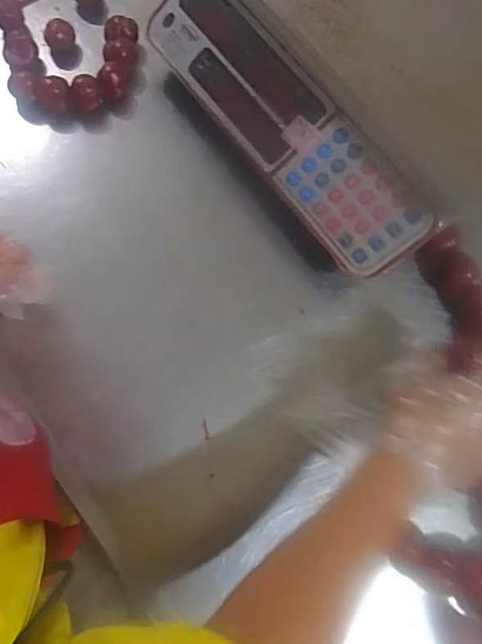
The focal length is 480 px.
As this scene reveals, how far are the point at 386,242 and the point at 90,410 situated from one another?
31.4 cm

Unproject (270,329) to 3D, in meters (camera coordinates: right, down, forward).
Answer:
(0.024, 0.005, 0.492)

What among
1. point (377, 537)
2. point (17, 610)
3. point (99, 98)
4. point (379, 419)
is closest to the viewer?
point (17, 610)

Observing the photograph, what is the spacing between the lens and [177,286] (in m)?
0.499

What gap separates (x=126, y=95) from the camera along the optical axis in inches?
20.14

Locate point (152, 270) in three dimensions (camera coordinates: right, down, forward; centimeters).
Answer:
(-9.6, -5.5, 49.9)

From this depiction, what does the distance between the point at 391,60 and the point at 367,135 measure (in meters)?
0.073

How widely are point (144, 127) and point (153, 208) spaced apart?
95 mm

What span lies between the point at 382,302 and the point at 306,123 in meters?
0.189

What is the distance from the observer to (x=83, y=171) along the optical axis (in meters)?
0.504

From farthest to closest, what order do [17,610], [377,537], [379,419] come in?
[377,537] → [379,419] → [17,610]

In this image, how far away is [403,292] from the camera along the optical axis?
522 mm

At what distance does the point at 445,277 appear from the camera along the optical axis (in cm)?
52.9

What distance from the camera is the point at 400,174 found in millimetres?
453

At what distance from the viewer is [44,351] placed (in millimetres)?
449

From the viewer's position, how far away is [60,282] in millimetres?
467

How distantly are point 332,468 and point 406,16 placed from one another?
421 mm

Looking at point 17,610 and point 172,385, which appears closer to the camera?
point 17,610

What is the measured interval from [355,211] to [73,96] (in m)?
0.318

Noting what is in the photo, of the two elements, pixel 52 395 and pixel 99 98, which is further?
pixel 99 98

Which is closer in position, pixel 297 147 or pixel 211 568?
pixel 211 568

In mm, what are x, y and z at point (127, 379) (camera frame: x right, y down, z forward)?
(-114, 55, 467)

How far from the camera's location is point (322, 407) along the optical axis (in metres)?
0.440
